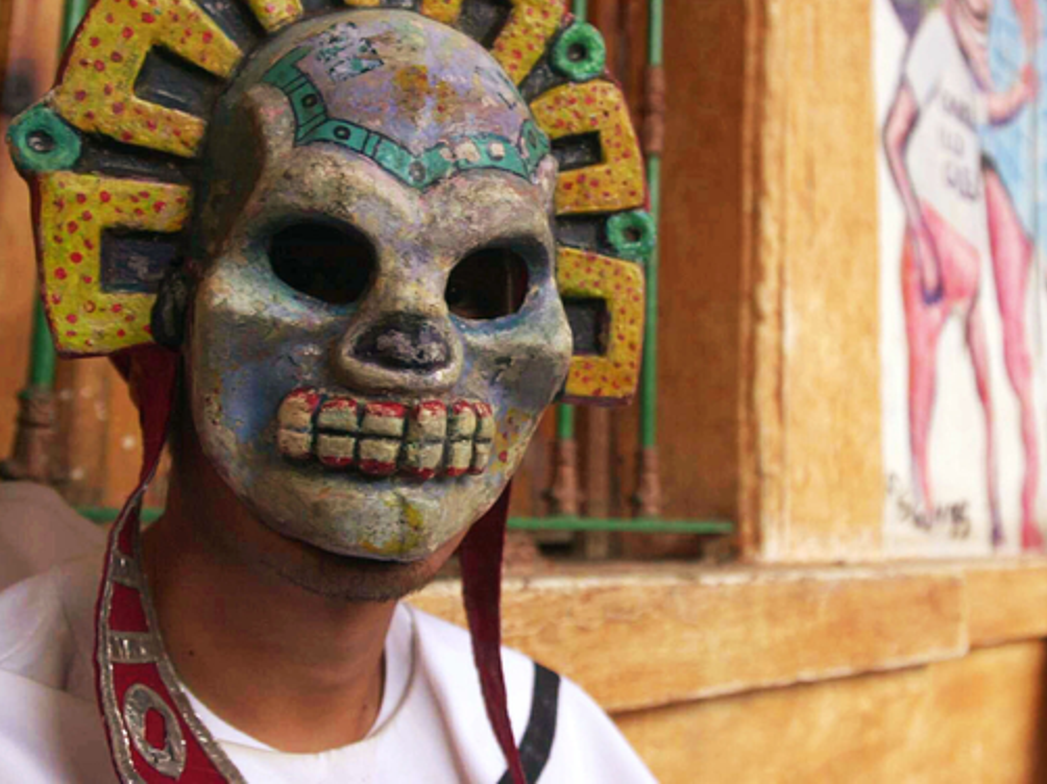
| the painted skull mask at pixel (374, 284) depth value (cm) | 58 |
